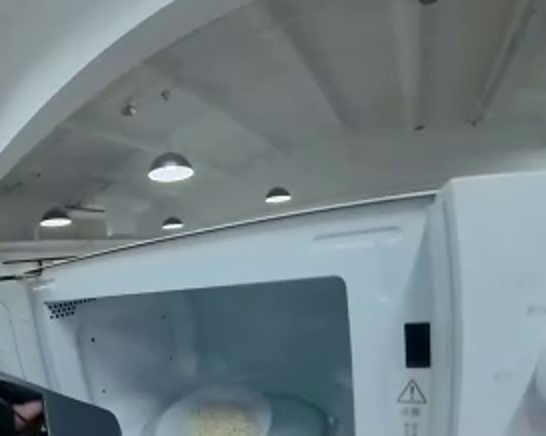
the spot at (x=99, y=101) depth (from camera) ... 2.689 metres
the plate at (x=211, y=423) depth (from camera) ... 0.263 metres
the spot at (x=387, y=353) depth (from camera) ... 0.126 metres
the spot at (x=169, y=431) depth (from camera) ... 0.251 metres
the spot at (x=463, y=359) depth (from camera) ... 0.091 metres
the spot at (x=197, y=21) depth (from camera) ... 1.305 metres
